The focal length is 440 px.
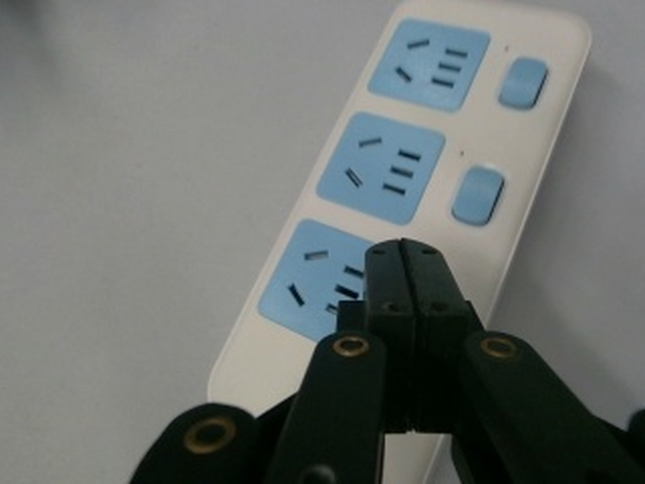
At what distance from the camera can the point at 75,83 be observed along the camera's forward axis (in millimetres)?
249

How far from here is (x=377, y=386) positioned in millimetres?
60

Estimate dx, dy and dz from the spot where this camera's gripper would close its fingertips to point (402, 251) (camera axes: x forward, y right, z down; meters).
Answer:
(-0.014, 0.001, -0.004)

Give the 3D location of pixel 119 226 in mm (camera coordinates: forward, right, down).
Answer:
(206, -91, -7)

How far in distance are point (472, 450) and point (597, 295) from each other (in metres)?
0.099

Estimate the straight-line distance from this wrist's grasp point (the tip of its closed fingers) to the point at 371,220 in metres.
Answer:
0.028

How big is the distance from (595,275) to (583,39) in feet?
0.253

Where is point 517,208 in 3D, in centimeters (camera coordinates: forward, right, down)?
(12.4, 5.7, -1.0)

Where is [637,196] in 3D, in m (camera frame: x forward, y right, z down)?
(0.141, 0.108, -0.016)

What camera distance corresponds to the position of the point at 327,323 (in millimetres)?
129

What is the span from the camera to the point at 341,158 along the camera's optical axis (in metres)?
0.147

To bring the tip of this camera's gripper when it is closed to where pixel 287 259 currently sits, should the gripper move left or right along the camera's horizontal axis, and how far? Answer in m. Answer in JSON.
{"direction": "left", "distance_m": 0.028}

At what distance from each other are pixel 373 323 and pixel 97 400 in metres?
0.152

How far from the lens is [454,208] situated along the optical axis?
12.9 cm

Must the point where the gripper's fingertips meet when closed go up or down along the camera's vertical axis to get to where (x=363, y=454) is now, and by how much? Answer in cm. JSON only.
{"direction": "down", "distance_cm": 1.7}

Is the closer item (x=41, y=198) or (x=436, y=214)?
(x=436, y=214)

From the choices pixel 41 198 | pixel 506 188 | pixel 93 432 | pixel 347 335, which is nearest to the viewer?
pixel 347 335

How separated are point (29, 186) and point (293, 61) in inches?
5.86

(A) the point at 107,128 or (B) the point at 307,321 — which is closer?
(B) the point at 307,321

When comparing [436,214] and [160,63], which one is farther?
[160,63]

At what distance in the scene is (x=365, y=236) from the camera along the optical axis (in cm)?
13.5

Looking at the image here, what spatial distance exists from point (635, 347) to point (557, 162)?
2.68 inches

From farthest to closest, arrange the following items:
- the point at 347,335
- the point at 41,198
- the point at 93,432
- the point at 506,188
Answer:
the point at 41,198 > the point at 93,432 > the point at 506,188 > the point at 347,335

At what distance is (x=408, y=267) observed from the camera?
3.49 inches

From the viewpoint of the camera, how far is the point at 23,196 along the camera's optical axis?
232 millimetres

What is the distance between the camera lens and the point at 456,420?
0.071m

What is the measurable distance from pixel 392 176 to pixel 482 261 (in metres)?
0.039
